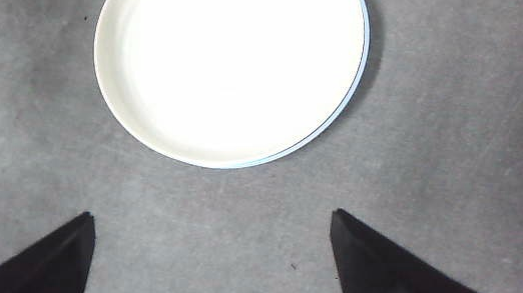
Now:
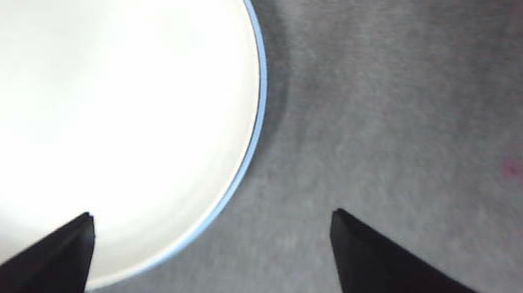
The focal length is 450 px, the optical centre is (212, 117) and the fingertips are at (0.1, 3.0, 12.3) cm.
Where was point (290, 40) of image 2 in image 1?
[385, 26]
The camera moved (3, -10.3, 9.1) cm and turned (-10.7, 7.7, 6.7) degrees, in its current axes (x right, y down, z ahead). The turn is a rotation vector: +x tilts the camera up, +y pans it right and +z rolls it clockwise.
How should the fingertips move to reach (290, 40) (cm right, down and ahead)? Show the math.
In image 1: (385, 26)
Lens distortion: small
With the camera's turn undone = (385, 26) rotated by (10.7, -7.7, -6.7) degrees = (310, -77)
Shift in y = -77 - 40 = -117 px
Pixels from centre = -77 - 117 = -194 px
Depth = (focal length × move down - pixels from centre × move ahead) / shift = (450 × (-10.3) - (-194) × 9.1) / (-117) = (-4635 - (-1765.4)) / (-117) = -2869.6 / (-117) = 24.5 cm
Right of the camera = (x - centre x) × depth / focal length = (290 - 212) × 24.5 / 450 = 4.2 cm
Down from the camera = (y - centre y) × depth / focal length = (40 - 117) × 24.5 / 450 = -4.2 cm
From the fingertips = (right, down, depth) - fingertips = (4.2, -4.2, 24.5) - (0.1, 3.0, 12.3) = (4.1, -7.2, 12.2) cm
Is that point where the fingertips would close? no
